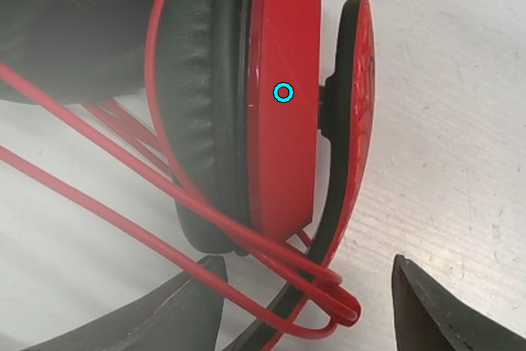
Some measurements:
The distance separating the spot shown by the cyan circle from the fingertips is 6 cm.
